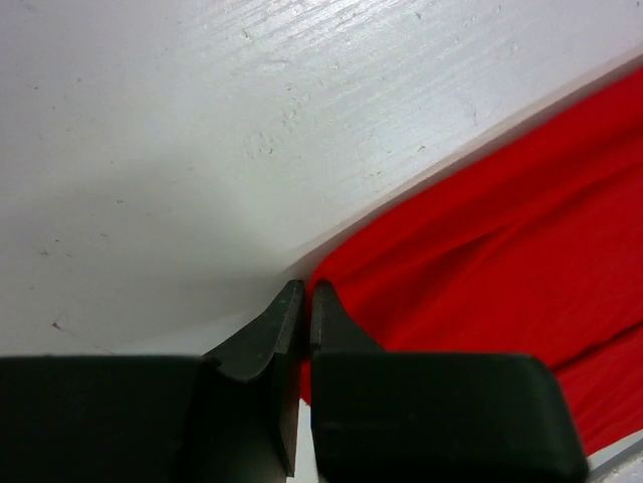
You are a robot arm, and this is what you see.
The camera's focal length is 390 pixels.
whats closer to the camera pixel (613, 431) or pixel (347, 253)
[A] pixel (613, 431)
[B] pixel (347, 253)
B

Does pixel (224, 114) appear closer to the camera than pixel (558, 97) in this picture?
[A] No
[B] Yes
B

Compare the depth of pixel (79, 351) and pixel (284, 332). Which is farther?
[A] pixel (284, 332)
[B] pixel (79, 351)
B

